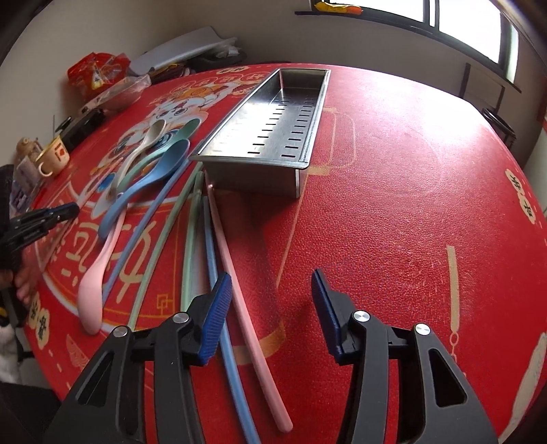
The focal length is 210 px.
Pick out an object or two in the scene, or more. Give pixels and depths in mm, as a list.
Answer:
- blue chopstick (211, 259): 146 mm
- steel tray (239, 171): 162 mm

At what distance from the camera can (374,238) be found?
0.143 metres

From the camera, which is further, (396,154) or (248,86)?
(248,86)

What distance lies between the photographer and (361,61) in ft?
2.730

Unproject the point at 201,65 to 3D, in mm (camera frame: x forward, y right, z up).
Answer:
(808, -352, 831)

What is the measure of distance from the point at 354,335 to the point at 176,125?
0.360 m

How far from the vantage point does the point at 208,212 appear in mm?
173

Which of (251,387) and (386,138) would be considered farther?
(386,138)

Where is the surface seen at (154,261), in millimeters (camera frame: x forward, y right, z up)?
(151, -93, -28)

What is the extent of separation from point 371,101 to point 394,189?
0.693 ft

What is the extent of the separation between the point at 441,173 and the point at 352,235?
150 mm

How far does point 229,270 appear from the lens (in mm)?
139

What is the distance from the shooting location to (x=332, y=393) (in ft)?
0.295

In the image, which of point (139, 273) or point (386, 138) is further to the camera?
point (386, 138)

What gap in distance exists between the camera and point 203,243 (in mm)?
159

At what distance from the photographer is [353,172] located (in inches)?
7.21

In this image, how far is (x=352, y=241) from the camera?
0.144 meters

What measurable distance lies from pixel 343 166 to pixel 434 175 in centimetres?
10.9
